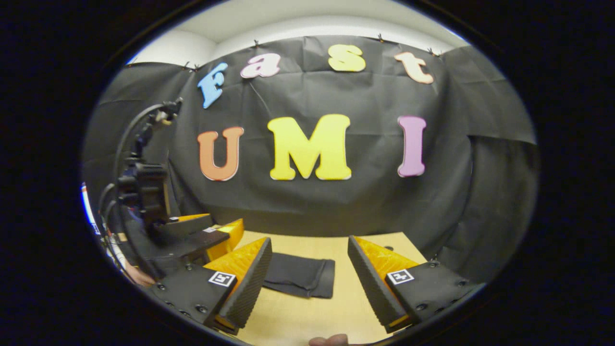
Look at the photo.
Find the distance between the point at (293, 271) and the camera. roughly 0.451 m
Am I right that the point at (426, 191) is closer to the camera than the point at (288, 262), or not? no
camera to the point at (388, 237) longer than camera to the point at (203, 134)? no
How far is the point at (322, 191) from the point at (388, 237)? roughly 0.456 m
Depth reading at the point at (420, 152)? roughly 0.611 m
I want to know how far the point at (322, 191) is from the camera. roughly 0.732 m
